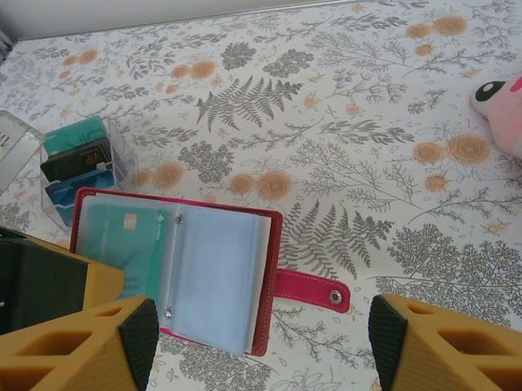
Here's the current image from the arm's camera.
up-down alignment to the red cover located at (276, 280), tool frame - Down: 9.2 centimetres.
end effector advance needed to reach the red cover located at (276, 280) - 11.8 centimetres.
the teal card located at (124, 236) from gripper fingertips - 17.1 centimetres.
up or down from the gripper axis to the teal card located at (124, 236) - Down.
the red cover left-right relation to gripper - Right.
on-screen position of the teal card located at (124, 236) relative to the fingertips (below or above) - Above.
